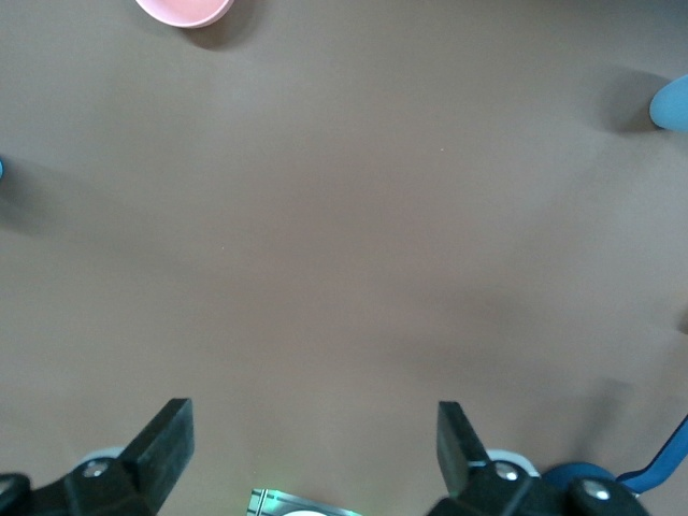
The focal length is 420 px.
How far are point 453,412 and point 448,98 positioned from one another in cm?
49.5

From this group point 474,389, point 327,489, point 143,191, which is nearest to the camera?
point 143,191

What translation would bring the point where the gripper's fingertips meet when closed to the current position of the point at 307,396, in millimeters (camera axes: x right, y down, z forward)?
(-51, 157, 496)

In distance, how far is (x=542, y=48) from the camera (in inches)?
20.68

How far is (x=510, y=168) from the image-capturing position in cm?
56.3

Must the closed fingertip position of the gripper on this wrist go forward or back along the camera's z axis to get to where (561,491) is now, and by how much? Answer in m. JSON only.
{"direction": "back", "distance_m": 0.059}

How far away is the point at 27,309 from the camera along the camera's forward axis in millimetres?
641

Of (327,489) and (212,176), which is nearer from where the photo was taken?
(212,176)

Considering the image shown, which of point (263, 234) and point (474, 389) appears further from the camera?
point (474, 389)

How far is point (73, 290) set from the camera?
24.85 inches

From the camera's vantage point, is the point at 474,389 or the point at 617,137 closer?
the point at 617,137

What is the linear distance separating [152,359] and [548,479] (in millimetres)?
663

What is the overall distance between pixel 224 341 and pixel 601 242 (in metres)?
0.573

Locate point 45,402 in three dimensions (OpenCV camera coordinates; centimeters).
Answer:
(-49.8, 23.7, 68.1)

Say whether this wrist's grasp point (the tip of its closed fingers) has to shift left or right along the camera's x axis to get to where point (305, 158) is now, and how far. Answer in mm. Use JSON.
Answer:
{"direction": "left", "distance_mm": 45}

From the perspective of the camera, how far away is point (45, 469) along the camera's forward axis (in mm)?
715

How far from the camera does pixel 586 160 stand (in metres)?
0.557

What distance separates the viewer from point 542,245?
1.925 ft

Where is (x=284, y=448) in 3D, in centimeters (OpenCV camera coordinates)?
(-10.3, 31.3, 68.6)

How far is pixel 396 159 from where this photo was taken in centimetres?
56.5

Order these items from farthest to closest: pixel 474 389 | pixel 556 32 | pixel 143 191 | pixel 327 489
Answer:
1. pixel 327 489
2. pixel 474 389
3. pixel 143 191
4. pixel 556 32

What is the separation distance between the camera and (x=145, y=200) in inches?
23.34

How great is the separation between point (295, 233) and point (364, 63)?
0.245m

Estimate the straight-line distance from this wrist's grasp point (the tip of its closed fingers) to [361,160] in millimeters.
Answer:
449

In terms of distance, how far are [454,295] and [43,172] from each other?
24.28 inches

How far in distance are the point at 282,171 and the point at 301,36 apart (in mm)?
174

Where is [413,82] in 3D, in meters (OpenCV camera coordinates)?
(0.087, -0.232, 0.541)
